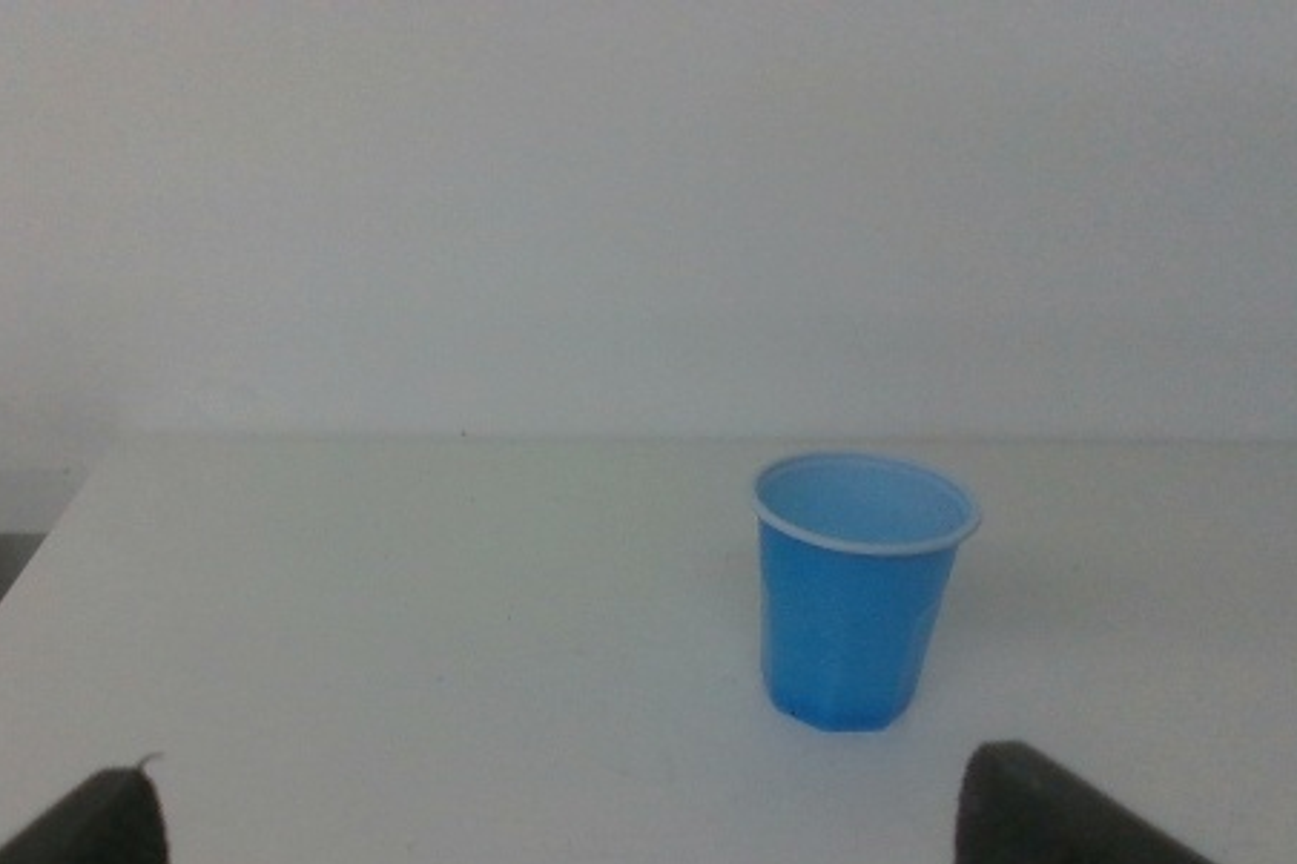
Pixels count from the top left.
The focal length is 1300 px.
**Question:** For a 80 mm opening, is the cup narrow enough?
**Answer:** yes

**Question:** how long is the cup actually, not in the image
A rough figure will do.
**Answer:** 94 mm

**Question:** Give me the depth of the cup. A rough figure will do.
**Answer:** 395 mm

